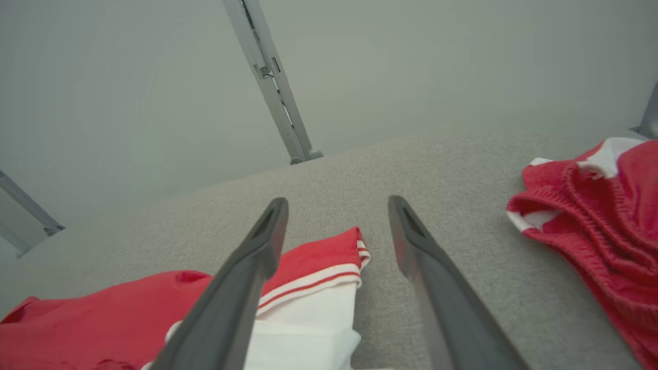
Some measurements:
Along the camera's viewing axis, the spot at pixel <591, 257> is 14.3 centimeters out.
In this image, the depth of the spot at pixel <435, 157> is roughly 31.9 centimeters.
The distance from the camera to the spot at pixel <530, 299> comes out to 15.9 centimeters.
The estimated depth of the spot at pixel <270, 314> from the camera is 17.0 centimeters.
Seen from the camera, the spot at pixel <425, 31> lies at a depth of 57.1 centimeters.
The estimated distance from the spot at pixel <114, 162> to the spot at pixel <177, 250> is 70.0 centimeters.
